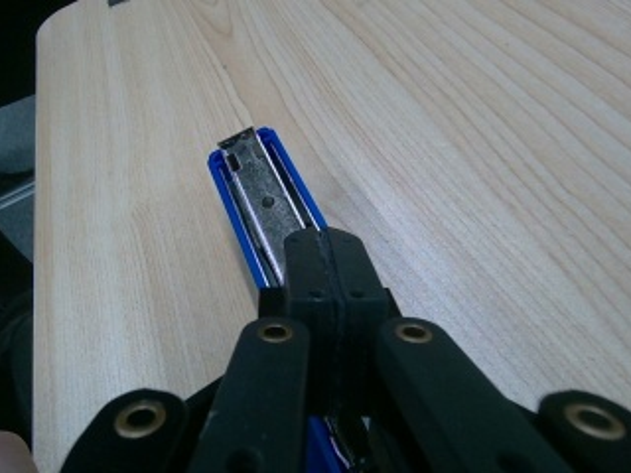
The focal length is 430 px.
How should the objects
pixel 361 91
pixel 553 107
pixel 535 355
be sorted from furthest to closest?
pixel 361 91 → pixel 553 107 → pixel 535 355

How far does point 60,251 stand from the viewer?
0.18 meters

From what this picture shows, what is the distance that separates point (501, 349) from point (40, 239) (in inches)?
7.75

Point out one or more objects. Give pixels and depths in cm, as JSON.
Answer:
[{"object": "bare metal staple channel", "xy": [265, 202], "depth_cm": 12.1}]

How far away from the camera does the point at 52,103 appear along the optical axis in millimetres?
250

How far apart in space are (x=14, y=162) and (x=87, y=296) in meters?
1.45

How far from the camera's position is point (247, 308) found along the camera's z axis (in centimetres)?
15.2

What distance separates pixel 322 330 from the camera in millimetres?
81

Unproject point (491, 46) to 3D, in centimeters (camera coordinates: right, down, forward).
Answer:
(7.8, -8.4, 19.5)

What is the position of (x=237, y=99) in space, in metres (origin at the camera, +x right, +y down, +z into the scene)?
(-0.040, -0.069, 0.214)

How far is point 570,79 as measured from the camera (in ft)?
0.58

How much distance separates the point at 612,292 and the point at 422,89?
10.7cm

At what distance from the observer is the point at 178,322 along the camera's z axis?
6.09 inches

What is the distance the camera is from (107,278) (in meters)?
0.17

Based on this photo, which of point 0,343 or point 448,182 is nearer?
point 448,182

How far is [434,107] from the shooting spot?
183mm

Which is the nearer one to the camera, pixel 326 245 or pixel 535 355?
pixel 326 245

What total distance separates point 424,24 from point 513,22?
39mm
